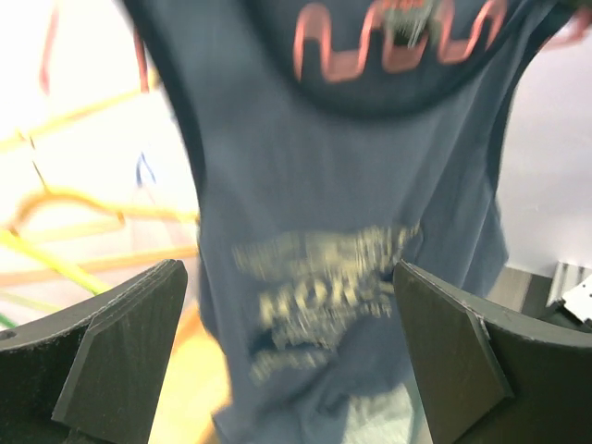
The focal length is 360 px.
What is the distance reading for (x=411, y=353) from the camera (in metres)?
0.130

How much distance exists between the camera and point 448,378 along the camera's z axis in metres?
0.099

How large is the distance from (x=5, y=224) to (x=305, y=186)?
1.976 ft

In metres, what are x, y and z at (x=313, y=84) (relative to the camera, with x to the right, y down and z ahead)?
(0.011, -0.092, 0.240)

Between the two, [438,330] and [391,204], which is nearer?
[438,330]

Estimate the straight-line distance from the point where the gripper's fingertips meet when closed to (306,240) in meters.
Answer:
0.162

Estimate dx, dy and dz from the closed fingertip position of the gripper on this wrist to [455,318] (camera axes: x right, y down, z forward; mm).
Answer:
(45, 7, -54)

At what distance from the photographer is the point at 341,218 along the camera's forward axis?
1.009 feet

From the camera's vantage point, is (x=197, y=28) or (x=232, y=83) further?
(x=232, y=83)

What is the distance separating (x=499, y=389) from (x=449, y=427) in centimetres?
3.2

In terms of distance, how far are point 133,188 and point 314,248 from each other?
590mm

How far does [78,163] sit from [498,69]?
0.694 m

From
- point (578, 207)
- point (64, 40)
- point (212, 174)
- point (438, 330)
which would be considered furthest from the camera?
point (578, 207)

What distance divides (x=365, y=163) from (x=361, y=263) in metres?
0.107

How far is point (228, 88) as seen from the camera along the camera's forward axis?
0.217 metres

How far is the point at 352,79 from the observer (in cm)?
24.7

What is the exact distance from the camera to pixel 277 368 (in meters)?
0.413

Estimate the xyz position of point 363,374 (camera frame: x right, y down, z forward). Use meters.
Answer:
(0.092, 0.206, 0.495)

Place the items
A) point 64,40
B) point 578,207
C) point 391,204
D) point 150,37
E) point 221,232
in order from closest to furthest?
point 150,37
point 221,232
point 391,204
point 64,40
point 578,207

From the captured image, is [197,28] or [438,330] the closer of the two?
[438,330]

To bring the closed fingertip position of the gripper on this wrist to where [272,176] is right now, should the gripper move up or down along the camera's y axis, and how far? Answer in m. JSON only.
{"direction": "up", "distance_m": 0.053}

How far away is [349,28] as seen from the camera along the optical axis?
0.230 m

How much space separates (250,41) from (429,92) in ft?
0.457

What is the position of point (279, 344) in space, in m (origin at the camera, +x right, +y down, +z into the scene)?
(-0.018, 0.130, 0.390)

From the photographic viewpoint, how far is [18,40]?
0.579 m

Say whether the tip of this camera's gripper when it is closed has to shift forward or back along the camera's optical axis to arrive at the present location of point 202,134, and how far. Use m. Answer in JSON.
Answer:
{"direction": "forward", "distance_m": 0.077}

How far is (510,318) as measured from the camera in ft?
0.280
